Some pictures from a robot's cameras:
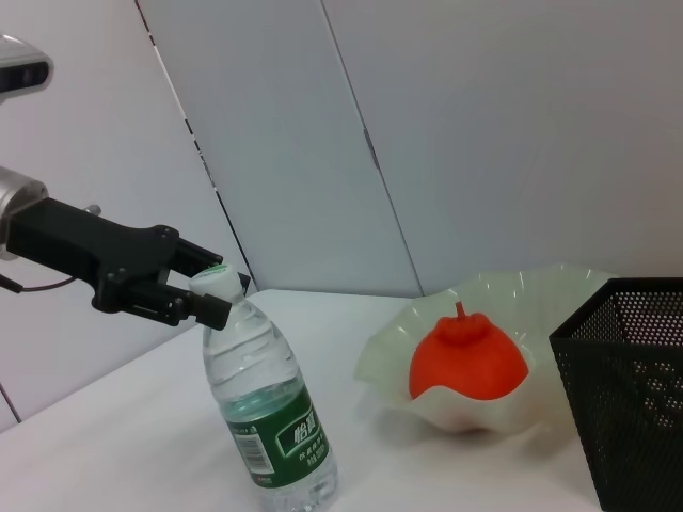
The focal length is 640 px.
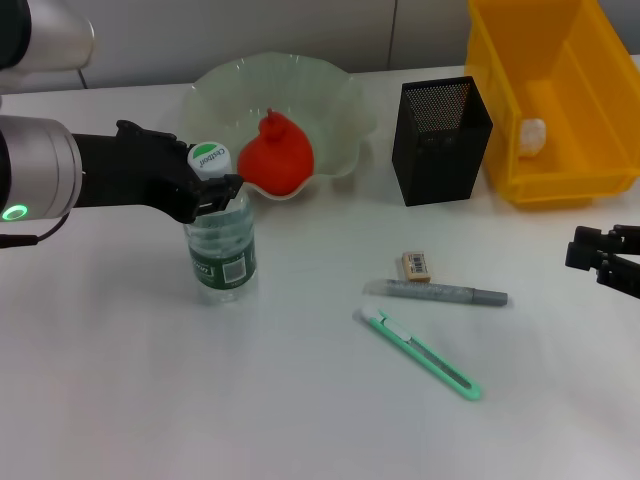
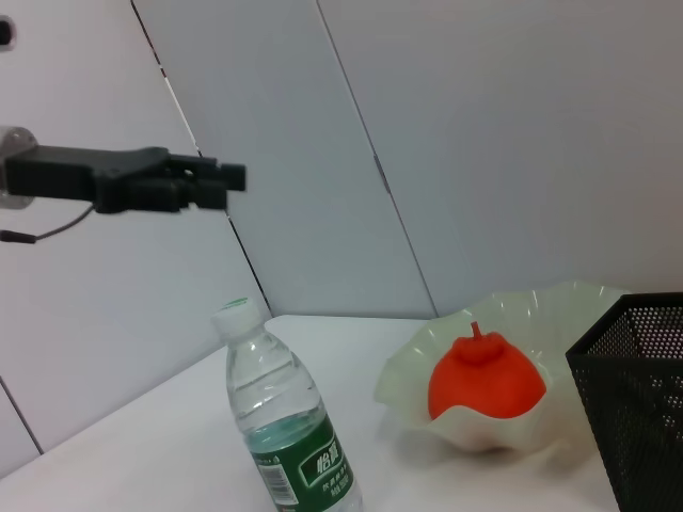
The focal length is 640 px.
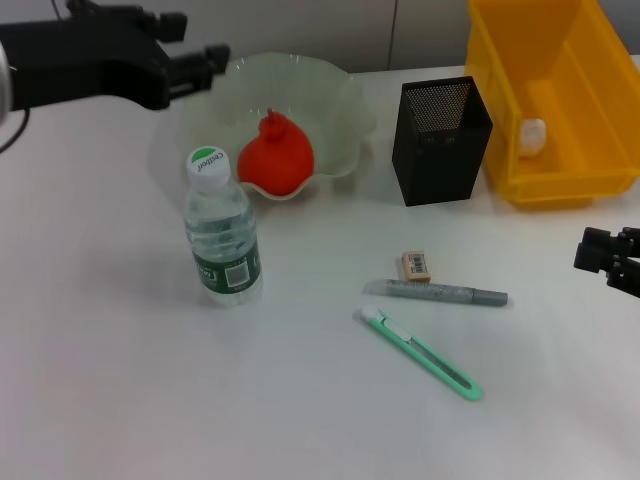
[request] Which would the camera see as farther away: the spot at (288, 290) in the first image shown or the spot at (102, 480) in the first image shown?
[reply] Of the spot at (288, 290) in the first image shown and the spot at (102, 480) in the first image shown, the more distant from the viewpoint is the spot at (288, 290) in the first image shown.
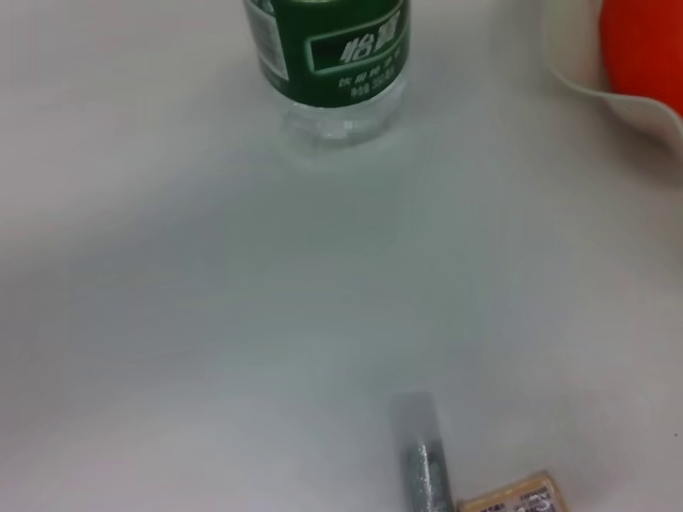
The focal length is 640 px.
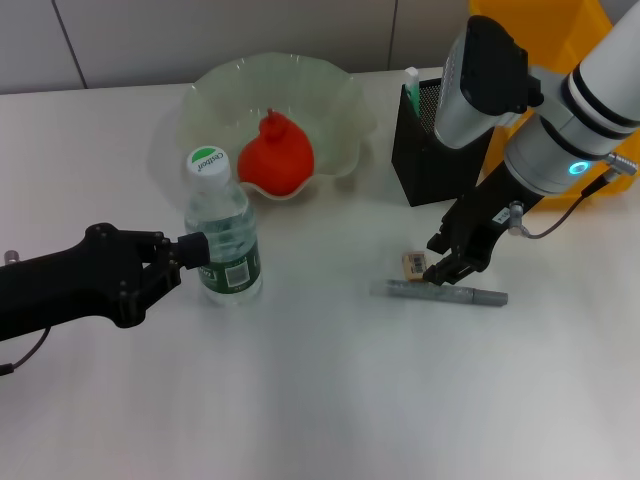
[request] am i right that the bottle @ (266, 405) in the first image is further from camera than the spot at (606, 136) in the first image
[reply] no
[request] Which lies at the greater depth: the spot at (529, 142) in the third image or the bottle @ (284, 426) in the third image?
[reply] Between the spot at (529, 142) in the third image and the bottle @ (284, 426) in the third image, the greater distance from the camera belongs to the spot at (529, 142) in the third image.
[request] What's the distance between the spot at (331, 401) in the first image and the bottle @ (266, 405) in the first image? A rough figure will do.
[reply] The bottle @ (266, 405) in the first image lies at a distance from the spot at (331, 401) in the first image of about 19 cm.
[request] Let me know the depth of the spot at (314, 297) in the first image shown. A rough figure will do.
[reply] The distance from the camera to the spot at (314, 297) in the first image shown is 94 cm.
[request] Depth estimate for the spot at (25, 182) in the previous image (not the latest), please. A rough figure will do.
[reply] Along the camera's viewing axis, the spot at (25, 182) in the previous image (not the latest) is 27 cm out.
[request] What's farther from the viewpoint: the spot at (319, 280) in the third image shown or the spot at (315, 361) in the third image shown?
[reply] Of the spot at (319, 280) in the third image shown and the spot at (315, 361) in the third image shown, the more remote from the camera is the spot at (319, 280) in the third image shown.
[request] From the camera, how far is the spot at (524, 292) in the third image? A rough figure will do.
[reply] The z-distance from the camera to the spot at (524, 292) in the third image is 60 cm.
